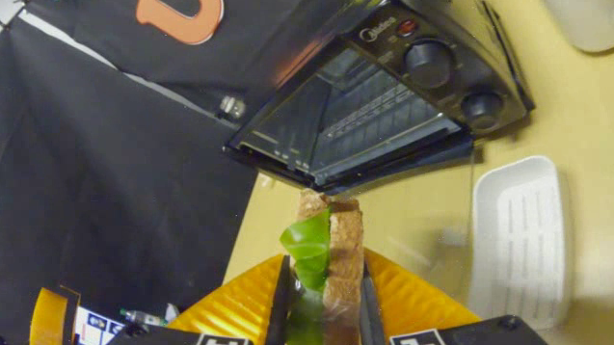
1. quick q: point (93,62) farther from cam than point (535,67)?
Yes
2. quick q: point (504,84) farther from cam than point (283,8)?
No
3. quick q: point (179,326) farther from cam than point (225,3)?
No
4. Point (116,82) — depth in m? Answer in a sentence.
From where the picture was taken, point (116,82) is about 1.086 metres away.
5. For the log: distance between point (93,62) and point (116,82) in m? Answer in a sentence.
Measured in 3D, the distance from point (93,62) to point (116,82) is 0.166 metres.
